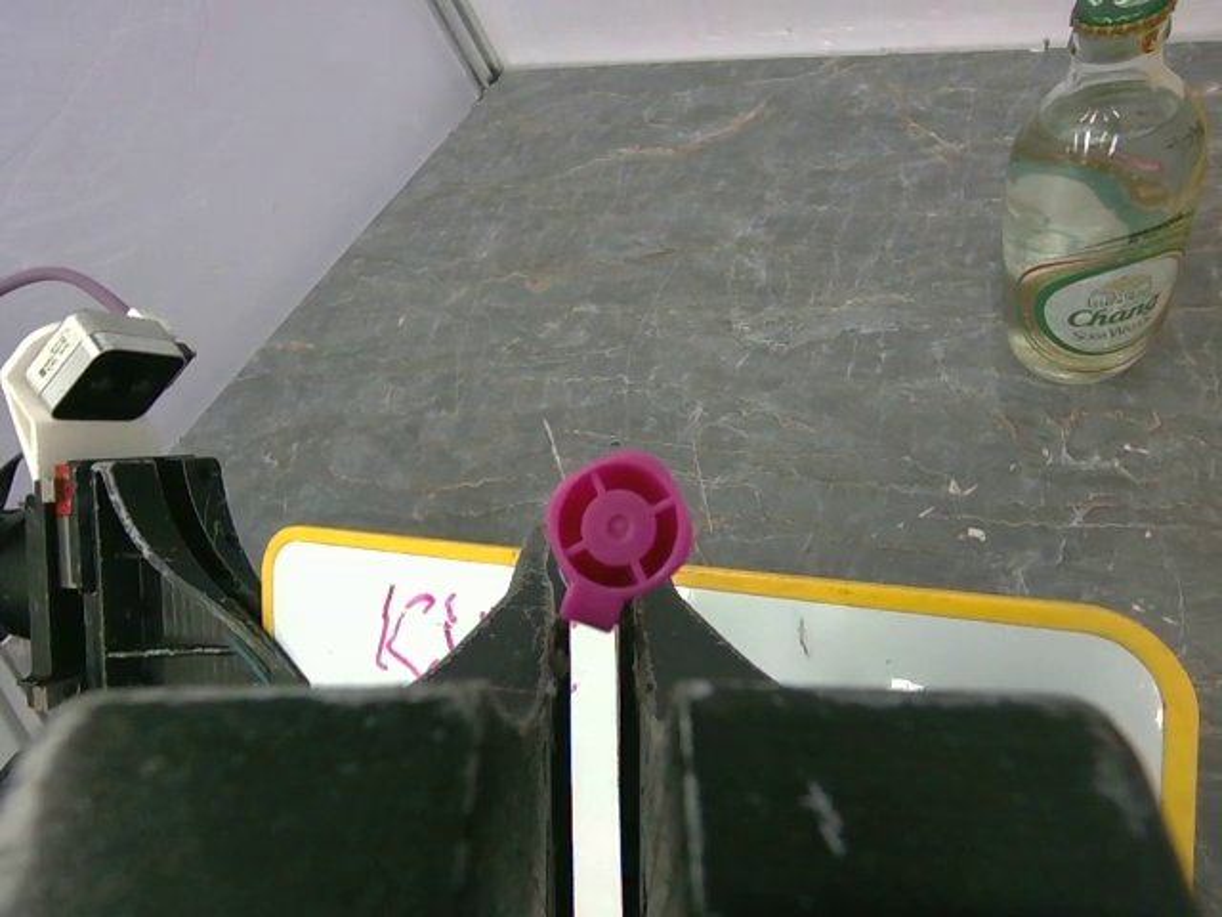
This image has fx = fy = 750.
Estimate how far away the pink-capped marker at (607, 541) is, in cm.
8.8
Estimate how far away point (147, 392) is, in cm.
32.2
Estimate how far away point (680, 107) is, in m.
0.614
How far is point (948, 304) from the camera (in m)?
0.401
